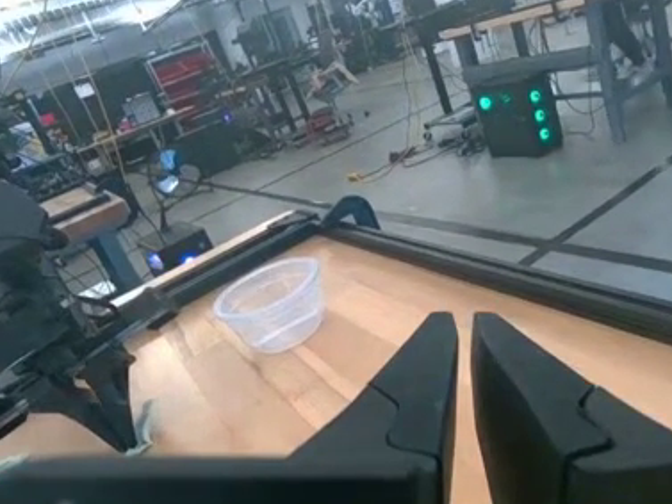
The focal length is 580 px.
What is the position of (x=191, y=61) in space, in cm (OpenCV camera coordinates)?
(-106.0, -143.4, 450.0)

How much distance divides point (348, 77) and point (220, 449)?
4.50 meters

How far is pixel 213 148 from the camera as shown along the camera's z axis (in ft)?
15.20

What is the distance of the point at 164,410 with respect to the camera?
54.8 cm

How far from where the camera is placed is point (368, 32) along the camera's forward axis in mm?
4556

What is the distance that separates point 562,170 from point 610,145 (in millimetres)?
376

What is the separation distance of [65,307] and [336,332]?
8.93 inches

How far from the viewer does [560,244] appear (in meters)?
2.46

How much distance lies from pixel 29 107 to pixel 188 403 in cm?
427.1

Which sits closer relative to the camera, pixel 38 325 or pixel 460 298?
pixel 38 325

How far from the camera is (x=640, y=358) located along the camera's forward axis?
0.35 meters

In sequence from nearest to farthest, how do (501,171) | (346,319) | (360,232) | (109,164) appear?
(346,319), (360,232), (501,171), (109,164)

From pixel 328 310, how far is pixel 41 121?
4283 millimetres

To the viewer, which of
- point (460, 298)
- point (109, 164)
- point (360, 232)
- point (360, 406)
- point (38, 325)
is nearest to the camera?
point (360, 406)

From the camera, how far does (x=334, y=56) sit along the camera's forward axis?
4.62 meters

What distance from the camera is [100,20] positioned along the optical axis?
167.36 inches

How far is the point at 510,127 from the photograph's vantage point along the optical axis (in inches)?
137.62

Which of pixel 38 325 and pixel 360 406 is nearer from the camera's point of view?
pixel 360 406

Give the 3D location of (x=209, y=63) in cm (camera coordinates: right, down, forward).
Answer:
(-93.8, -143.7, 453.7)

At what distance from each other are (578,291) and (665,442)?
40.2 cm

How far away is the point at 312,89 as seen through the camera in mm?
4698

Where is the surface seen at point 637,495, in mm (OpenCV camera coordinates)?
(26, 21, 46)

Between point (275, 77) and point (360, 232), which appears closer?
point (360, 232)
